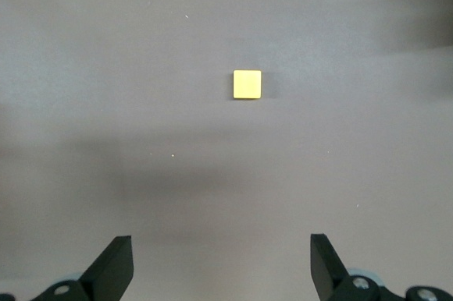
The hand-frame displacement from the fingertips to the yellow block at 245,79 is 0.02m to the right, 0.11m up and 0.40m forward.
